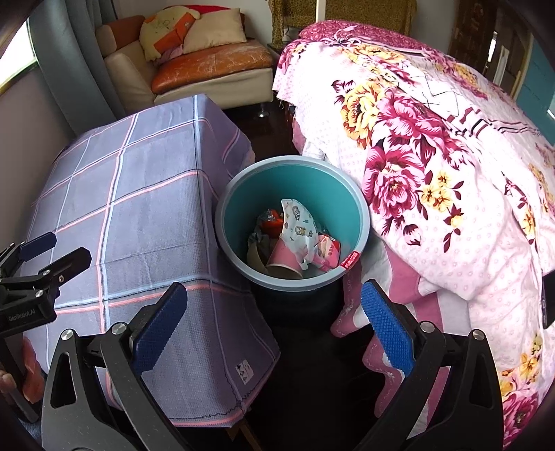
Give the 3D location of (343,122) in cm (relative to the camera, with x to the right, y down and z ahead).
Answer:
(12.6, -18.3, 34.3)

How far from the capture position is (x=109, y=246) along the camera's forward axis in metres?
0.23

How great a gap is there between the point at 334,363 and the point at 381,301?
0.61m

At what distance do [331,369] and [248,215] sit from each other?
52.8 centimetres

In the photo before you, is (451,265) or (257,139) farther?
(257,139)

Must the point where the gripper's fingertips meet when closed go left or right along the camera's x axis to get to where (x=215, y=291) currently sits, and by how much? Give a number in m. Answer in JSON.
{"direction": "left", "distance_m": 0.071}

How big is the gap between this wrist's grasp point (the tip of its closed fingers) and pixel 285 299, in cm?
36.4

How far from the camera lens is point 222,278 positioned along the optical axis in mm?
279

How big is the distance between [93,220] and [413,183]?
47.5cm

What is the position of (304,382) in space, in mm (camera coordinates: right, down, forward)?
(93, 481, 514)

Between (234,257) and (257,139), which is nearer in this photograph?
(234,257)

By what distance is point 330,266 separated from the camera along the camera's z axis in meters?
0.38

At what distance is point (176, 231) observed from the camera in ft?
0.78

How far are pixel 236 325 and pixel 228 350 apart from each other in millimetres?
57

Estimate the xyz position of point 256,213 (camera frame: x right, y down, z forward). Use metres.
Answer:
(-0.036, -0.020, 0.435)

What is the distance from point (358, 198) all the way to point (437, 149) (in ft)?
0.49

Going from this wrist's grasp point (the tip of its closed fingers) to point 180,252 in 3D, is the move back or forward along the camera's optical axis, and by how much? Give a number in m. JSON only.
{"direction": "forward", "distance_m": 0.096}

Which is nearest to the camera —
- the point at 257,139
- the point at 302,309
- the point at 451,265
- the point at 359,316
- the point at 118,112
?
the point at 451,265

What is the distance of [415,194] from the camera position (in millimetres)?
227

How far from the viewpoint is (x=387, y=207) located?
277 mm

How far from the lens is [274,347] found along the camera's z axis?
37.7cm

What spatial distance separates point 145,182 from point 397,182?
37.0cm

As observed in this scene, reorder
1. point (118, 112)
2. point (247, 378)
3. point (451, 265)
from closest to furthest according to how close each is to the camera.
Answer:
point (451, 265), point (247, 378), point (118, 112)

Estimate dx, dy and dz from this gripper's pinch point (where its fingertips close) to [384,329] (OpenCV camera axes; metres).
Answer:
(0.048, 0.010, -0.053)

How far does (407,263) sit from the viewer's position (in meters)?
0.23

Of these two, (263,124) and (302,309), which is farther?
(263,124)

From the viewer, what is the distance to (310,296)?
0.47 metres
